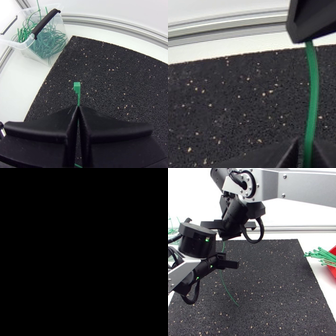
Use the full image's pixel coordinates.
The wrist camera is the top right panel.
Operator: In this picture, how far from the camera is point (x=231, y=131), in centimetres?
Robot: Roughly 30.2 cm.
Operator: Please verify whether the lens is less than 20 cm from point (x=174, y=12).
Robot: no
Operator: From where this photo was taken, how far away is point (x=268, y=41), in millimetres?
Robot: Somewhere near 465 mm.
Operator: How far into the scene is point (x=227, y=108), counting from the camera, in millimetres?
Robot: It's about 332 mm away.
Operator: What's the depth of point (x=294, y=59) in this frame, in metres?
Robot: The depth is 0.392 m.
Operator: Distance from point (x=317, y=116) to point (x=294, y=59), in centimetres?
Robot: approx 12.4 cm
